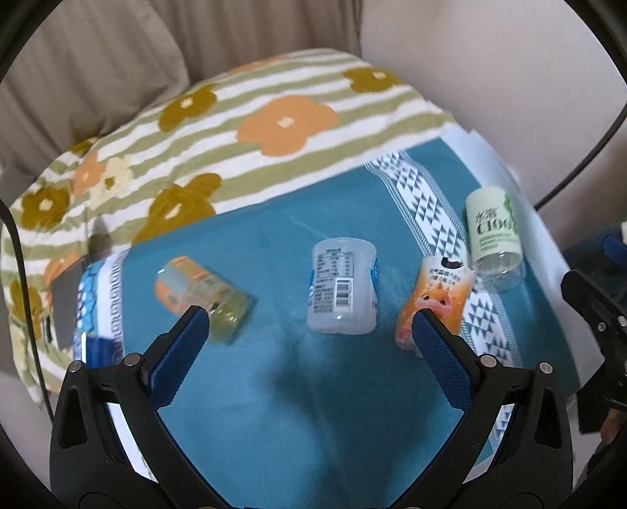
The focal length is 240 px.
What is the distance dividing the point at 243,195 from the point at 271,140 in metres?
0.188

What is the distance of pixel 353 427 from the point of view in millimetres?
174

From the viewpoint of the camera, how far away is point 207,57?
33.33 inches

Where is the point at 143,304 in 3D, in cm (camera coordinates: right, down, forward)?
(-21.5, 8.4, 24.5)

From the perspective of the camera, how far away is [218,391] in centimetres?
19.8

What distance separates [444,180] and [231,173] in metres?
0.488

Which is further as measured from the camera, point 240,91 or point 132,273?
point 240,91

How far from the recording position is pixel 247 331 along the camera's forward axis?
0.226 metres

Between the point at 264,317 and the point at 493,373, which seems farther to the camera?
the point at 264,317

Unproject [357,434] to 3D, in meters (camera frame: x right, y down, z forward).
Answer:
(0.043, 0.184, 0.170)

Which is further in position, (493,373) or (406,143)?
(406,143)

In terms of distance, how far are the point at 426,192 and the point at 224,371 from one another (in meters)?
0.315

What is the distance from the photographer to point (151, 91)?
0.804 m

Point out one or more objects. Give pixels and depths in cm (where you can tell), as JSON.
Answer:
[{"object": "blue bottle", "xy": [98, 345]}, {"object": "orange cartoon cup", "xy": [431, 298], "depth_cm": 17.4}, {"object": "floral striped quilt", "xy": [235, 118], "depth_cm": 66.9}, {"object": "orange-labelled clear cup", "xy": [204, 294]}, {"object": "green-labelled clear cup", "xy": [496, 235]}, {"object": "teal cloth", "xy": [274, 392], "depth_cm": 19.7}]

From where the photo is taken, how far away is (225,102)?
70.9cm

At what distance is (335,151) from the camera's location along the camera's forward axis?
56.7 centimetres

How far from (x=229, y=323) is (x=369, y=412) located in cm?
15.9

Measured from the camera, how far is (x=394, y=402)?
181mm
